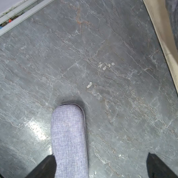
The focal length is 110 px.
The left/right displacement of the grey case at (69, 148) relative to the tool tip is 5.0 cm to the left.
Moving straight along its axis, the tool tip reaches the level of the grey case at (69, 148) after 8.3 cm.
